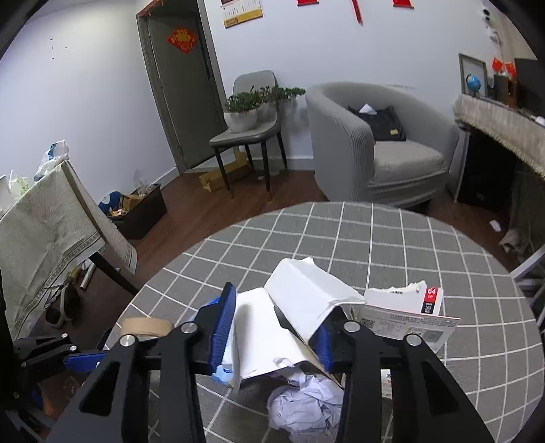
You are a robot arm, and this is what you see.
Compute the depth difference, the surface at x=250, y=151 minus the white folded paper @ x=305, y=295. ~1.611 metres
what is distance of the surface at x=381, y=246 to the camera ~0.214 metres
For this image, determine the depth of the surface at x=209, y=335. ~0.072 metres
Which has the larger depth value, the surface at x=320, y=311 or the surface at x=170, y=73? the surface at x=170, y=73
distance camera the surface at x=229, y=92 ~1.468 metres
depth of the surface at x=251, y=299 ~0.128 metres
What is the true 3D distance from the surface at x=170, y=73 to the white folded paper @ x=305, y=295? ~2.569 metres
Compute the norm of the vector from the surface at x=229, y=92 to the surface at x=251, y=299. ~1.761 metres
